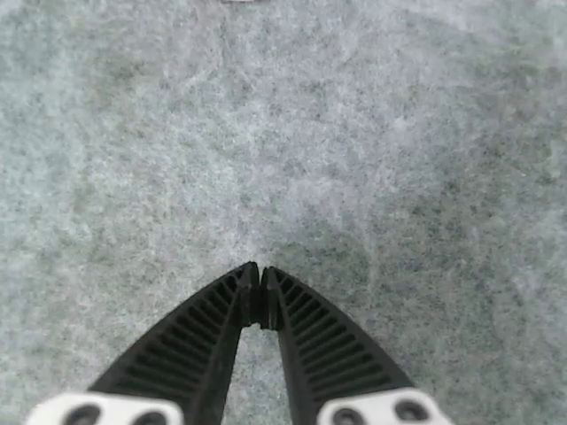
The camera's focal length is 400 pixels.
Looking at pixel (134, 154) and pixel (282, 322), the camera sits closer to pixel (282, 322).
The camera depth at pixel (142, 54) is 153mm.
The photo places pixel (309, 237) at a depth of 143mm.
